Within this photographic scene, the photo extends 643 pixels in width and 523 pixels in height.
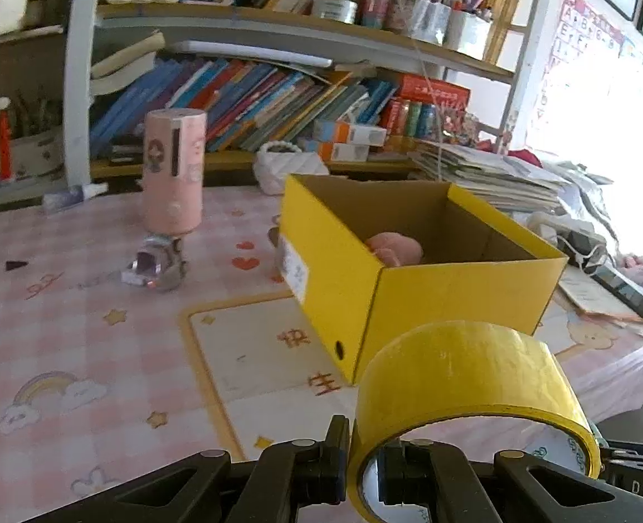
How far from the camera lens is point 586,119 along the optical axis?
4.783ft

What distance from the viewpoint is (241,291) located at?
0.45 metres

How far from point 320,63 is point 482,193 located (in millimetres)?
410

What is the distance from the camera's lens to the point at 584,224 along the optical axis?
75.2cm

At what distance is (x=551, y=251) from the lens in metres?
0.40

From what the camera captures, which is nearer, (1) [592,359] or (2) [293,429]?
(2) [293,429]

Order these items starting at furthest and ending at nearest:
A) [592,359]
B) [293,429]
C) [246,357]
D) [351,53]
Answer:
[351,53] → [592,359] → [246,357] → [293,429]

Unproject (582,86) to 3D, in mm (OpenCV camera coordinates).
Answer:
(1019, -761, 1353)

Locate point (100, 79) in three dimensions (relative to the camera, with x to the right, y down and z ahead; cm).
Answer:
(-37.7, -31.9, 59.0)

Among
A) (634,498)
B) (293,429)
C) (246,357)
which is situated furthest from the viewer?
(246,357)

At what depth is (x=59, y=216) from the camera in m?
0.56

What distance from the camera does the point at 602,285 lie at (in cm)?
60.9

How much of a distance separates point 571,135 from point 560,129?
3.72 inches

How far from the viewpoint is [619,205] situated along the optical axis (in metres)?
1.45

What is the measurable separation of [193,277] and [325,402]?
22.3 centimetres

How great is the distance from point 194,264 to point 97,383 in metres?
0.21

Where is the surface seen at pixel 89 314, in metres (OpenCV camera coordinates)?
(-0.236, 0.045, 0.373)

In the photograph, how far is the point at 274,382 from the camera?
0.33 metres

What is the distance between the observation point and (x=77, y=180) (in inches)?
24.29

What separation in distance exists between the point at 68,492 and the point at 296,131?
759 mm

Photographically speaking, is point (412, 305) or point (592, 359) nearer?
point (412, 305)

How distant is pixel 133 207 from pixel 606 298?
30.58 inches
